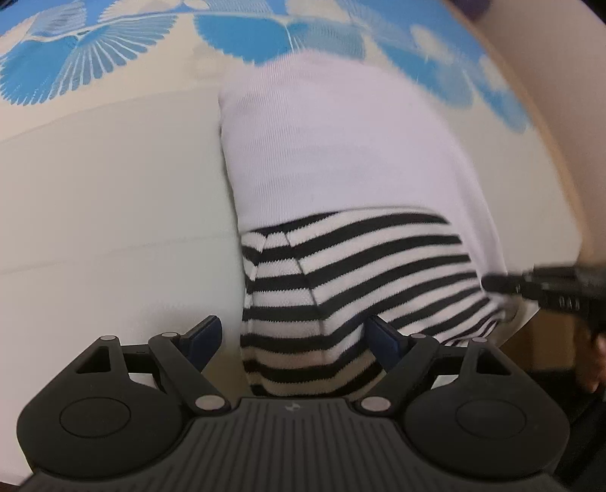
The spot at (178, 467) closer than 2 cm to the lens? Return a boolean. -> false
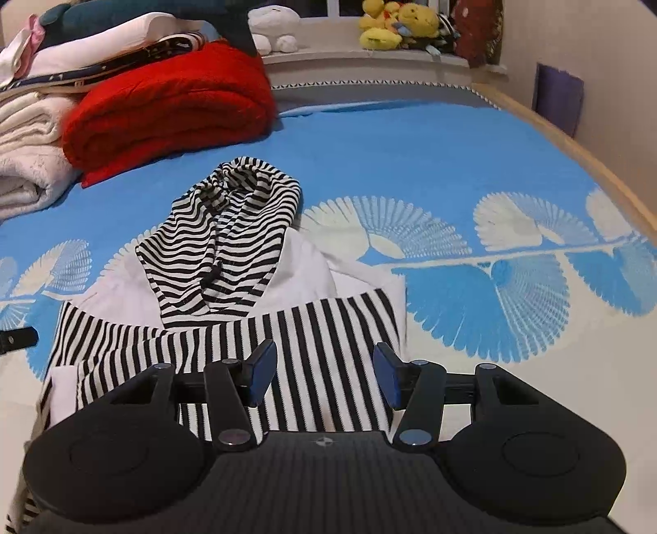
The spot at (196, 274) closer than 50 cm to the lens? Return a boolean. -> true
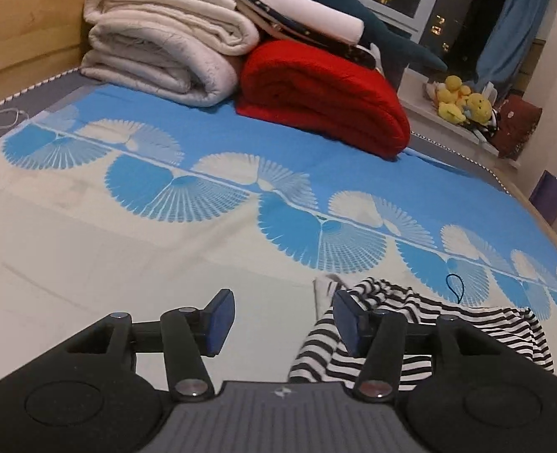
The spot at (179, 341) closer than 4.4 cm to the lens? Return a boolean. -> false
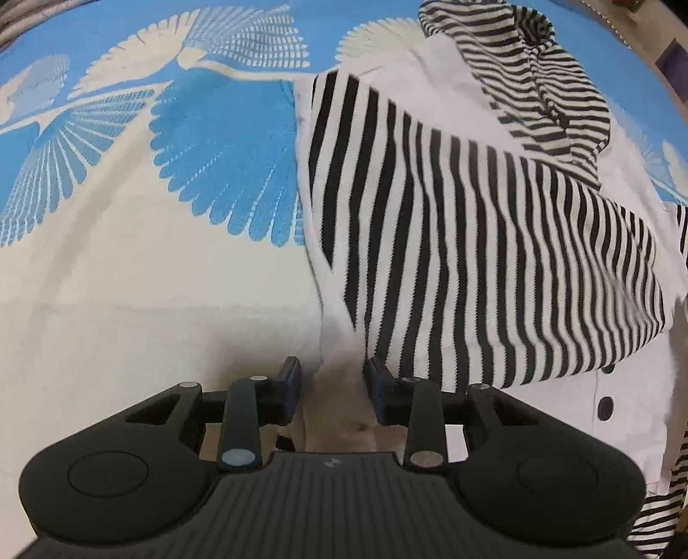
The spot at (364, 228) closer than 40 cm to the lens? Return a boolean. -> true
